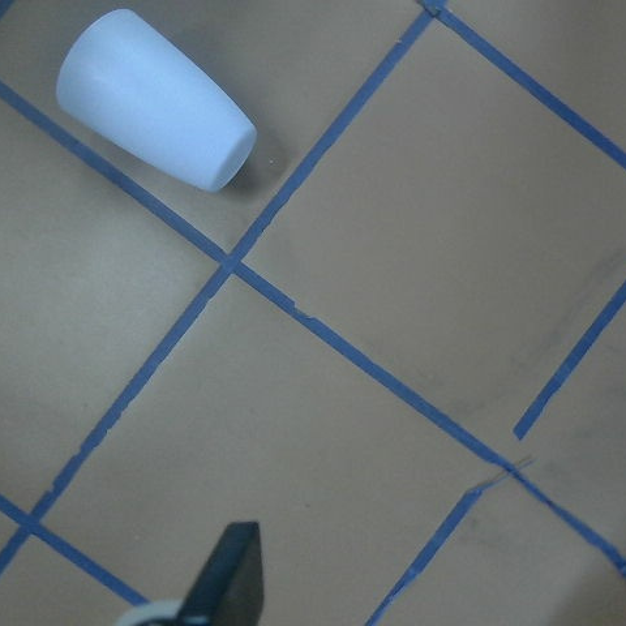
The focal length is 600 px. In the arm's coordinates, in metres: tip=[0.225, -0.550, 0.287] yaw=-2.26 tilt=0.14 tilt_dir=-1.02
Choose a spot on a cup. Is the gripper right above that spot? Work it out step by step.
Cup: pixel (128, 85)
Where the gripper would land: (397, 405)
Error right in the picture ≈ -0.166 m
Error up in the picture ≈ 0.208 m
Picture right, in the arm's axes = (cos(yaw), sin(yaw)) = (cos(-2.26), sin(-2.26)) = (-0.636, -0.772)
Picture up, in the arm's axes = (-sin(yaw), cos(yaw)) = (0.772, -0.636)
Move = error right · picture right + error up · picture up = -0.166 · (-0.636, -0.772) + 0.208 · (0.772, -0.636) = (0.266, -0.004) m
Goal = tip + move = (0.225, -0.550) + (0.266, -0.004) = (0.491, -0.554) m
Length of the move = √(0.266² + (-0.004)²) = 0.266 m
Lined up (within 0.02 m)? 0.266 ≥ 0.02, so no
